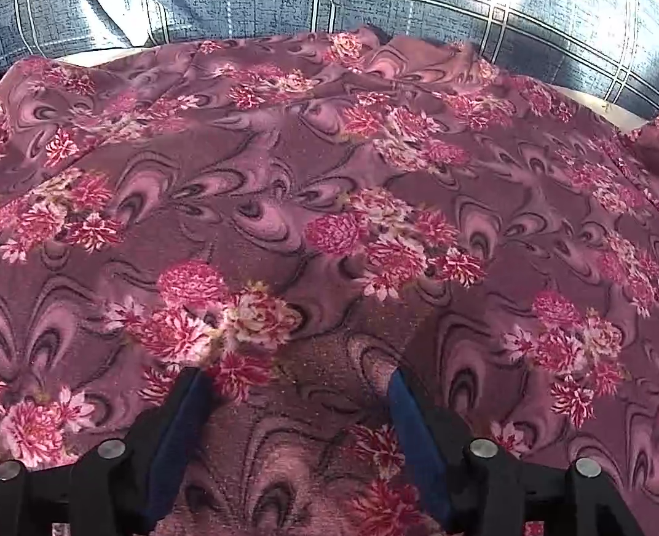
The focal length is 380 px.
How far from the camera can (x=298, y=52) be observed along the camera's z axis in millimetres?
228

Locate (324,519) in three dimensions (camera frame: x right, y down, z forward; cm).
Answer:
(0.0, 7.1, 9.0)

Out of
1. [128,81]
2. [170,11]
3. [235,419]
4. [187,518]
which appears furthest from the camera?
[170,11]

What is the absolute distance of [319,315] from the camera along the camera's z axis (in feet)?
0.406

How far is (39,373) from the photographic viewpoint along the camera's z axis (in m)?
0.090

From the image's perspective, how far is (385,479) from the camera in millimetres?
97

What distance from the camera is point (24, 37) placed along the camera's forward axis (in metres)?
0.215

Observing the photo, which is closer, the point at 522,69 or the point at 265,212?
the point at 265,212

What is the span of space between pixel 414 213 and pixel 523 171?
0.085 meters

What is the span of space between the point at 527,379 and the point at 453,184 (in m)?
0.096

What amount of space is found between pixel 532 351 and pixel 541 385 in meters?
0.014

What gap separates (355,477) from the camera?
0.097 metres

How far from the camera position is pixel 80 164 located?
13.4cm

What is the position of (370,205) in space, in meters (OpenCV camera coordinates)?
(0.017, -0.026, 0.155)

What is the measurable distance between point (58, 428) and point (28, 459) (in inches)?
0.67

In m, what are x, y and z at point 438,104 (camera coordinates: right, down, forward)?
(0.068, -0.100, 0.212)

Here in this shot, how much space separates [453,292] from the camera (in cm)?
13.7

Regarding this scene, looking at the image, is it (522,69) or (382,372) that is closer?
(382,372)

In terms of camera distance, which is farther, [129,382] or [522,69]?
[522,69]

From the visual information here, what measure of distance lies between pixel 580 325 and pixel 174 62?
271 mm

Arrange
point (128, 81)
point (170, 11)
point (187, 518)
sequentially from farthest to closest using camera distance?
point (170, 11) > point (128, 81) > point (187, 518)

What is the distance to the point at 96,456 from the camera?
0.064 meters

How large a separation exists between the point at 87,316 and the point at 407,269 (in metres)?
0.116
